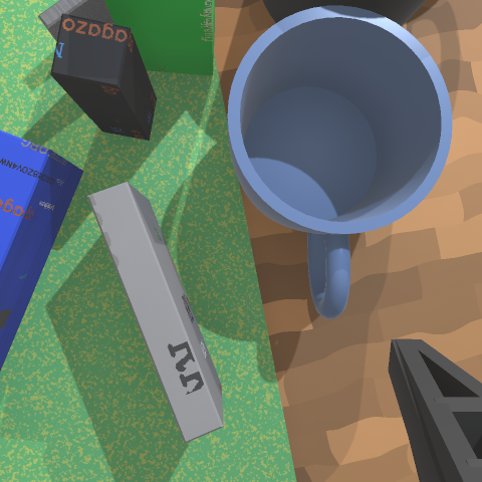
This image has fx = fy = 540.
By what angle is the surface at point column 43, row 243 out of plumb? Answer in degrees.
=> 0
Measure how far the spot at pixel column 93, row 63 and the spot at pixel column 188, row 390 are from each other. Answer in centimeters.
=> 12.0
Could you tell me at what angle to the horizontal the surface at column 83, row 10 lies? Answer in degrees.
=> 90
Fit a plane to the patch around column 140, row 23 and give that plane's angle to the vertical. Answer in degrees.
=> 0
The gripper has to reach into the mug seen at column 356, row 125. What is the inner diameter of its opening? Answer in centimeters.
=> 7.9
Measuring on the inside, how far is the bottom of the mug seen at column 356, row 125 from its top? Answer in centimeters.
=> 7.1
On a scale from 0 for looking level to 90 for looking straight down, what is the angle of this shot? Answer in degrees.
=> 87
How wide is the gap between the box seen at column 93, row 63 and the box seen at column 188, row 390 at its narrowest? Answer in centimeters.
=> 3.0
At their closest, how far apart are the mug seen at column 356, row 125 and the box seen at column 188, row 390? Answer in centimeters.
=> 4.0
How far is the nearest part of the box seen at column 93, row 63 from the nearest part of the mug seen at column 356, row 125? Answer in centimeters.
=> 3.7
